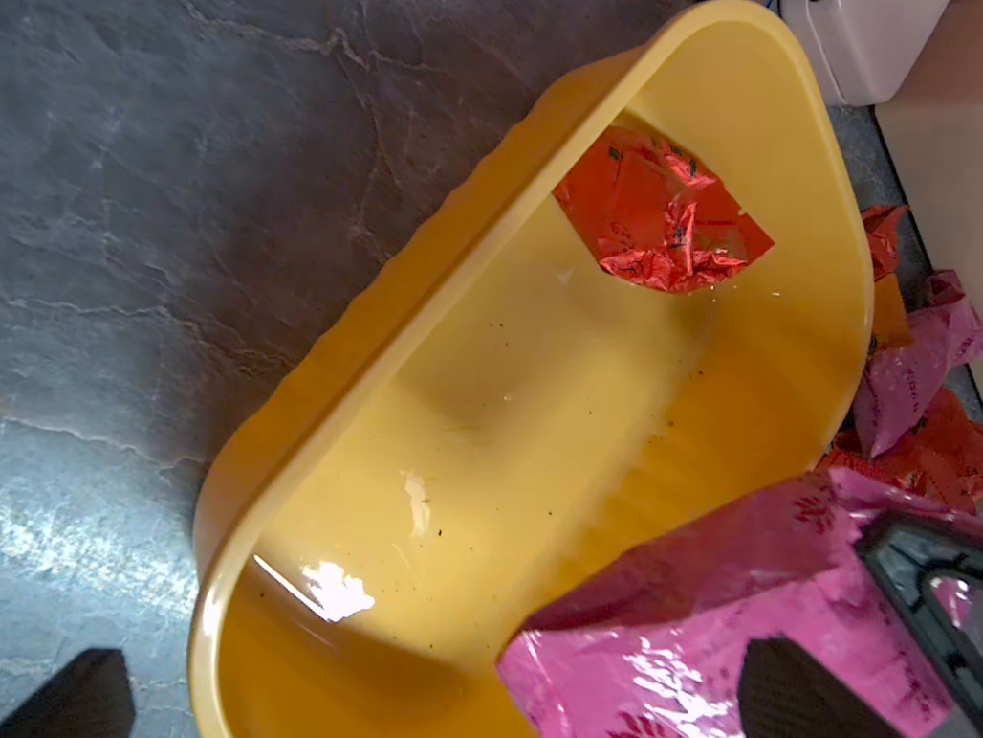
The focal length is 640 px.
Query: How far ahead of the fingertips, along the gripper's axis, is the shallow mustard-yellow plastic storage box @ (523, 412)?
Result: ~5.6 in
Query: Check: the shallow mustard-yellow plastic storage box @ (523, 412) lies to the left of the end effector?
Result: No
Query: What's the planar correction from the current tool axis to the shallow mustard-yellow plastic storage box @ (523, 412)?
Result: 1.3 in to the right, 2.2 in down
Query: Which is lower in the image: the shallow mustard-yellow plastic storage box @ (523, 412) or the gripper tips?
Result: The gripper tips
